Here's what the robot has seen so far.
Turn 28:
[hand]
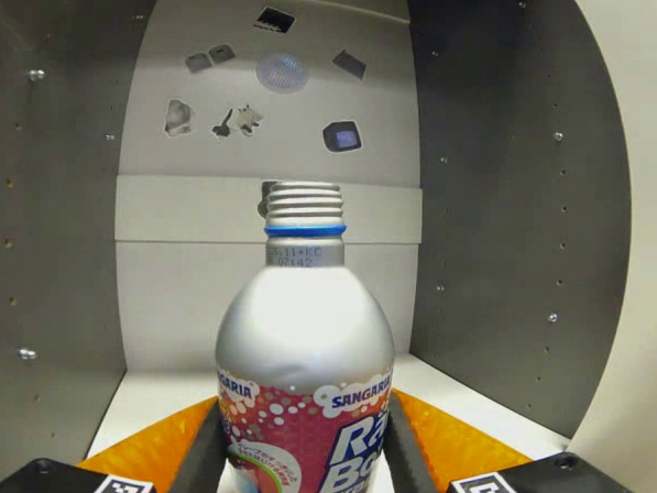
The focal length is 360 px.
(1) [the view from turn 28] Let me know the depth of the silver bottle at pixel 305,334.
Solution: approximately 0.094 meters
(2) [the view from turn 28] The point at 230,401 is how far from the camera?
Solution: approximately 0.100 meters
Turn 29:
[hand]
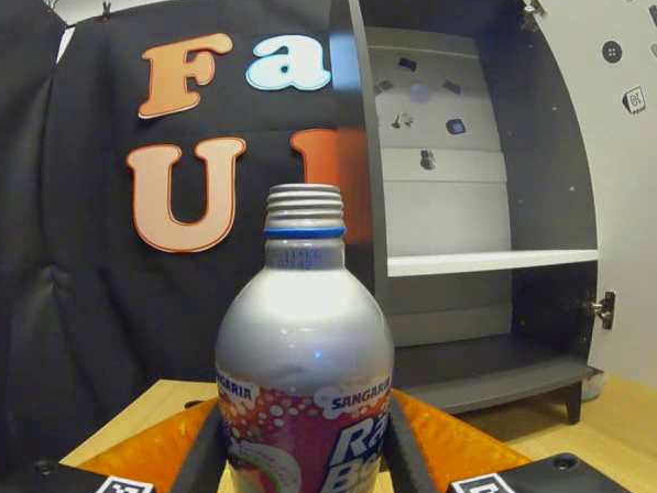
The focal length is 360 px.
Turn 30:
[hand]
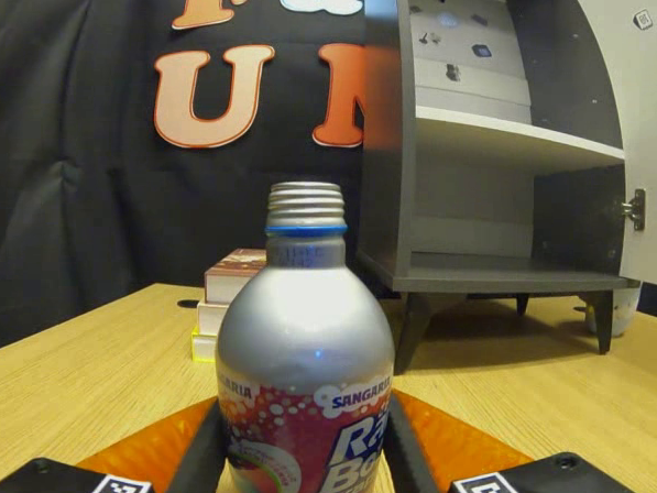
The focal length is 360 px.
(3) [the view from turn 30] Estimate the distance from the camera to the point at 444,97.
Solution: approximately 0.628 meters
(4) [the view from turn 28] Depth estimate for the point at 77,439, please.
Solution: approximately 0.150 meters
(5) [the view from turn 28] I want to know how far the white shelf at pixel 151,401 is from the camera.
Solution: approximately 0.248 meters
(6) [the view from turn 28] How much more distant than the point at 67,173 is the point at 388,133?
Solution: approximately 0.210 meters
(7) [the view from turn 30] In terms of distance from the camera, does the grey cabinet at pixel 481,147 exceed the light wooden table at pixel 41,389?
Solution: yes
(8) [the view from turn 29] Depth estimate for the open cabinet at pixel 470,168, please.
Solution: approximately 0.688 meters
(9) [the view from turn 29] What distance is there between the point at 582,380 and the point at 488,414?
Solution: approximately 0.224 meters
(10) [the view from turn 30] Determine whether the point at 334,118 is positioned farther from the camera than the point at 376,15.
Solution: yes
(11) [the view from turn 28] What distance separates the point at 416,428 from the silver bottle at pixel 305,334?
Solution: approximately 0.063 meters
